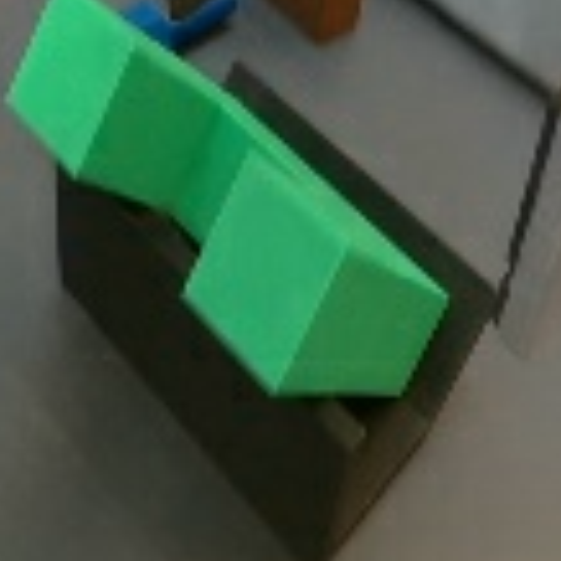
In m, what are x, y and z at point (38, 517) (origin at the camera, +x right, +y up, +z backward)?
(-0.069, -0.051, -0.232)

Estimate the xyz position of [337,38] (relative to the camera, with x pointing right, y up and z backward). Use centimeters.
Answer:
(2.8, 8.9, -39.6)

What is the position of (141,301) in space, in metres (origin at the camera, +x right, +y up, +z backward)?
(-0.042, -0.005, -0.247)

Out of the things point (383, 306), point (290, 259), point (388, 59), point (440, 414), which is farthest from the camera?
point (388, 59)

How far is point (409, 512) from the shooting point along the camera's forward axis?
9.96 inches

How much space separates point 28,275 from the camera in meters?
0.282

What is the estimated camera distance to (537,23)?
397 millimetres

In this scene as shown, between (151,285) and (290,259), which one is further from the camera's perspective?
(151,285)

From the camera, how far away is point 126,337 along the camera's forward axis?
0.262m

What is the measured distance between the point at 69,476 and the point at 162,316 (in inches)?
1.77

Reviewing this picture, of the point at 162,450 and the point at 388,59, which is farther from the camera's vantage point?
the point at 388,59

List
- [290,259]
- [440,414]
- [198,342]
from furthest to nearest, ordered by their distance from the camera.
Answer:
[440,414] → [198,342] → [290,259]

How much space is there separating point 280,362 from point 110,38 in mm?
78

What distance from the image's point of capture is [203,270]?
0.619ft

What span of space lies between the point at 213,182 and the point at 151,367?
0.166 feet

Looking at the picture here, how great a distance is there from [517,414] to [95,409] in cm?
14.4

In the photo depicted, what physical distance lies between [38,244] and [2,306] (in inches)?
1.01

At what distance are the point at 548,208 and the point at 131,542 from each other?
0.162 meters

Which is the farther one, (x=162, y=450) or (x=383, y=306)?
(x=162, y=450)

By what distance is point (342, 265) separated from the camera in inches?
6.94

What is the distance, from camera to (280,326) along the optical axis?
7.05 inches

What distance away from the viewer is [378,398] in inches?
10.50

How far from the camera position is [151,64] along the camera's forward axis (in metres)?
0.210
